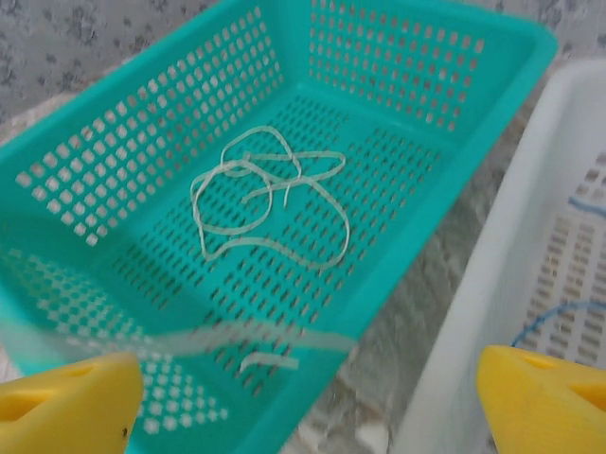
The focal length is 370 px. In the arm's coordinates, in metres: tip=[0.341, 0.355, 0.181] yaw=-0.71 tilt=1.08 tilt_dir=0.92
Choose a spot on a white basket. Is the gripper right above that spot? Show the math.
White basket: pixel (537, 259)
Going straight down, the gripper lands at: (323, 409)
Offset right in the picture ≈ 0.151 m
Offset up in the picture ≈ 0.109 m
Picture right, in the arm's axes = (cos(yaw), sin(yaw)) = (cos(-0.71), sin(-0.71)) = (0.758, -0.652)
Picture up, in the arm's axes = (-sin(yaw), cos(yaw)) = (0.652, 0.758)
Move = offset right · picture right + offset up · picture up = 0.151 · (0.758, -0.652) + 0.109 · (0.652, 0.758) = (0.186, -0.016) m
Target = tip + move = (0.341, 0.355) + (0.186, -0.016) = (0.527, 0.339) m
Distance to move = √(0.186² + (-0.016)²) = 0.187 m
Lined up (within 0.02 m)? 0.187 ≥ 0.02, so no
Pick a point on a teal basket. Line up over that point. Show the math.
Teal basket: pixel (409, 87)
Going straight down, the gripper lands at: (323, 409)
Offset right in the picture ≈ 0.084 m
Offset up in the picture ≈ 0.269 m
Picture right, in the arm's axes = (cos(yaw), sin(yaw)) = (cos(-0.71), sin(-0.71)) = (0.758, -0.652)
Picture up, in the arm's axes = (-sin(yaw), cos(yaw)) = (0.652, 0.758)
Move = offset right · picture right + offset up · picture up = 0.084 · (0.758, -0.652) + 0.269 · (0.652, 0.758) = (0.239, 0.149) m
Target = tip + move = (0.341, 0.355) + (0.239, 0.149) = (0.580, 0.504) m
Distance to move = √(0.239² + 0.149²) = 0.282 m
Lined up to begin with (within 0.02 m)? 0.282 ≥ 0.02, so no
